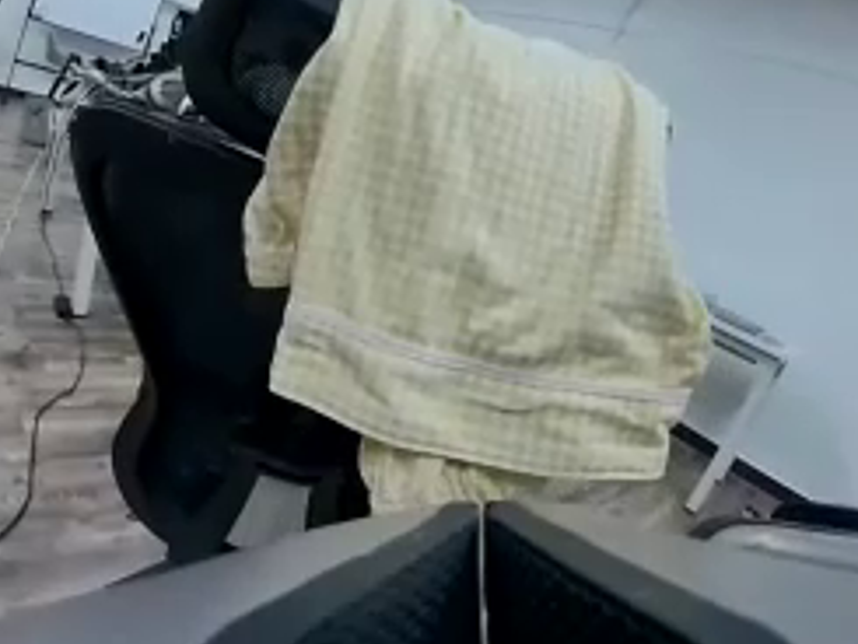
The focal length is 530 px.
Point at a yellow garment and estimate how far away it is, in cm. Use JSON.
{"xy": [471, 239], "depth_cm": 19.4}
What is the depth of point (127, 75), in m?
1.709
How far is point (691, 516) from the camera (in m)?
1.877
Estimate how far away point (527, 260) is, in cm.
19.9
